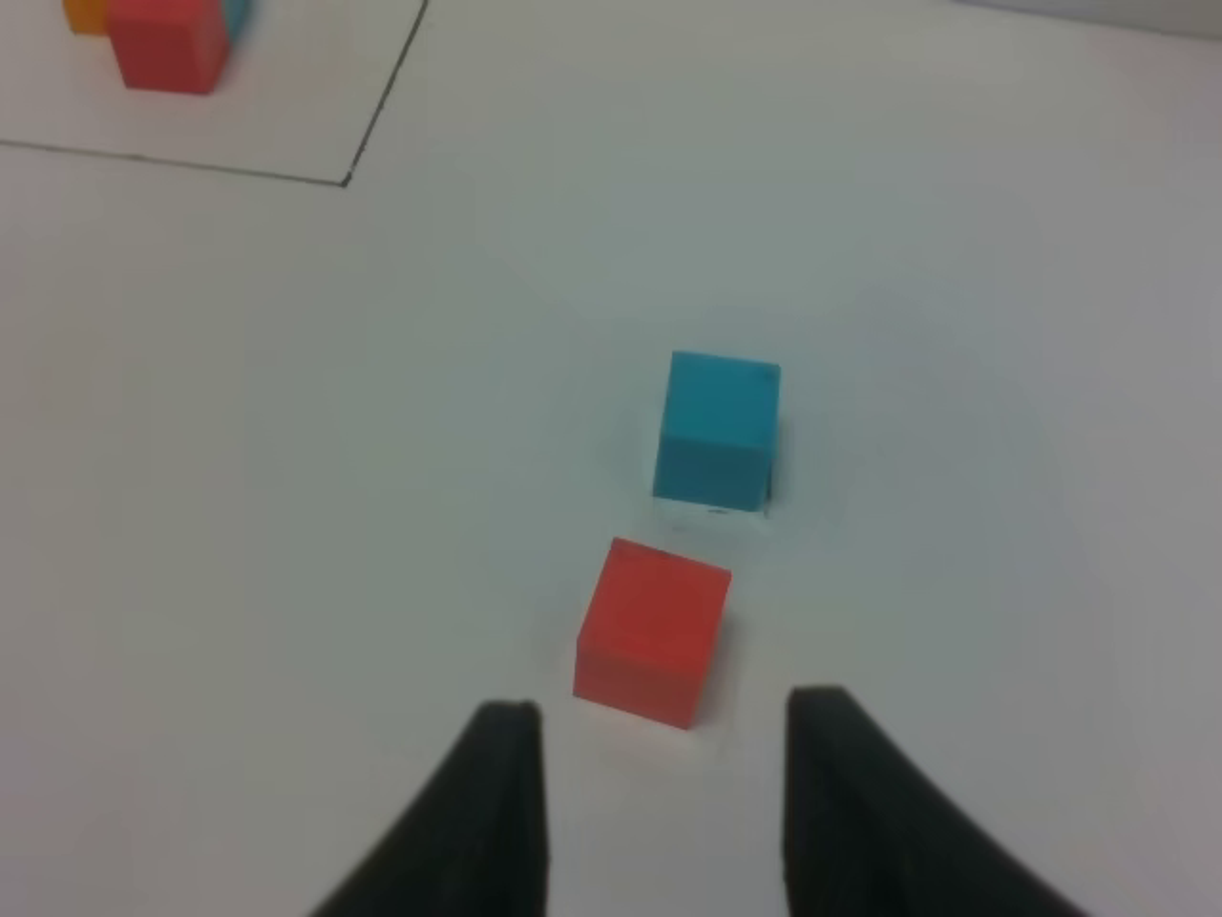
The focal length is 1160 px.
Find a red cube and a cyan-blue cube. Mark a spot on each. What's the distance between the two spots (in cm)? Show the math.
Red cube: at (652, 631), depth ≈ 36.3 cm
Cyan-blue cube: at (715, 428), depth ≈ 41.0 cm
Difference in the image plane ≈ 6.9 cm
Depth difference = 41.0 − 36.3 = 4.7 cm
Distance = √(difference in the image plane² + depth difference²) = √(6.9² + 4.7²) = 8.3 cm
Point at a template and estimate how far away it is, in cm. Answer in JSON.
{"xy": [268, 125], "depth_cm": 55.2}
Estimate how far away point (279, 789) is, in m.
0.359
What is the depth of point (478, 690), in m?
0.384
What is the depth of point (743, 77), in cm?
60.9
